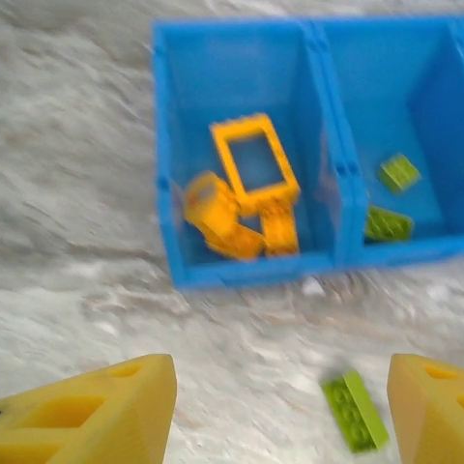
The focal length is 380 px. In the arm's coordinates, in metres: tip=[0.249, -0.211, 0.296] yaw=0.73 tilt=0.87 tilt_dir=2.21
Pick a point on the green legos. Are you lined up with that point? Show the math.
Green legos: pixel (399, 172)
Going straight down, the gripper lands at: (250, 393)
Error right in the image ≈ 0.156 m
Error up in the image ≈ 0.224 m
Image right, in the arm's axes = (cos(yaw), sin(yaw)) = (cos(0.73), sin(0.73)) = (0.745, 0.667)
Image up, in the arm's axes = (-sin(yaw), cos(yaw)) = (-0.667, 0.745)
Move = error right × image right + error up × image up = 0.156 × (0.745, 0.667) + 0.224 × (-0.667, 0.745) = (-0.033, 0.271) m
Target = tip + move = (0.249, -0.211) + (-0.033, 0.271) = (0.216, 0.060) m
Length of the move = √((-0.033)² + 0.271²) = 0.273 m
Lined up (within 0.02 m)? 0.273 ≥ 0.02, so no
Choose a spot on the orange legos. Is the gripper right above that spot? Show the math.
Orange legos: pixel (223, 220)
Going straight down, the gripper lands at: (250, 393)
Error right in the image ≈ -0.031 m
Error up in the image ≈ 0.147 m
Image right, in the arm's axes = (cos(yaw), sin(yaw)) = (cos(0.73), sin(0.73)) = (0.745, 0.667)
Image up, in the arm's axes = (-sin(yaw), cos(yaw)) = (-0.667, 0.745)
Move = error right × image right + error up × image up = -0.031 × (0.745, 0.667) + 0.147 × (-0.667, 0.745) = (-0.121, 0.089) m
Target = tip + move = (0.249, -0.211) + (-0.121, 0.089) = (0.128, -0.122) m
Length of the move = √((-0.121)² + 0.089²) = 0.150 m
Lined up (within 0.02 m)? 0.150 ≥ 0.02, so no
